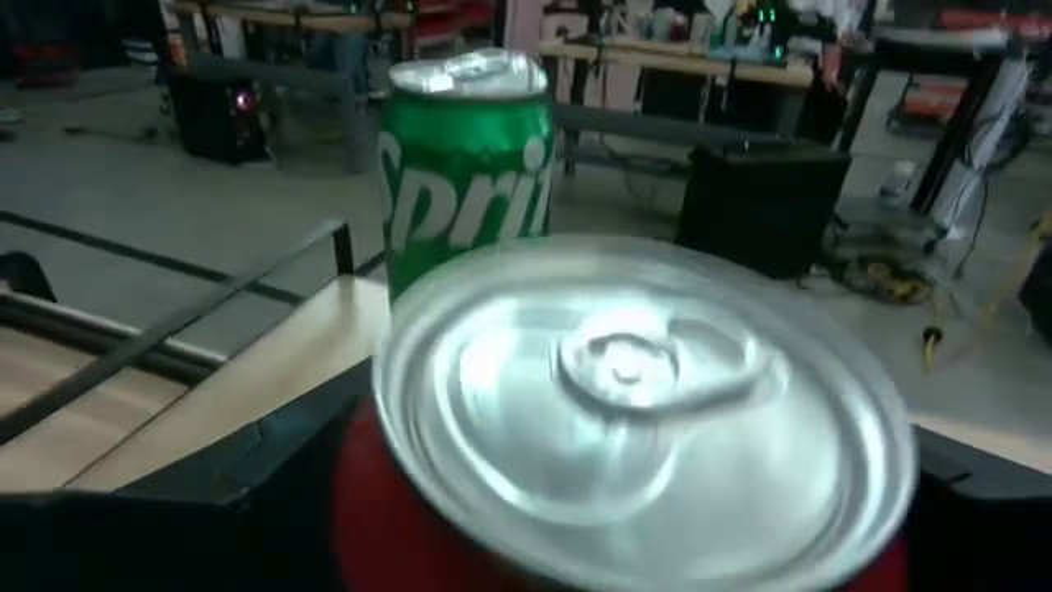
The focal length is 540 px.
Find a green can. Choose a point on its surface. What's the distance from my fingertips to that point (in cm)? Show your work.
Where the fingertips would meet: pixel (575, 383), depth ≈ 10.9 cm
Green can: pixel (466, 157), depth ≈ 17.4 cm
Ahead = object depth - fingertip depth = 17.4 - 10.9 = 6.5 cm
Right of the fingertips ≈ -2.9 cm
Down from the fingertips ≈ -6.2 cm
Straight-line distance = √(ahead² + right² + down²) = √(6.5² + (-2.9)² + (-6.2)²) = 9.4 cm
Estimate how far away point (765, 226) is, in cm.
220.4
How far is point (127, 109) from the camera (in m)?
4.09
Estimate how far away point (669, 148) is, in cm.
280.6
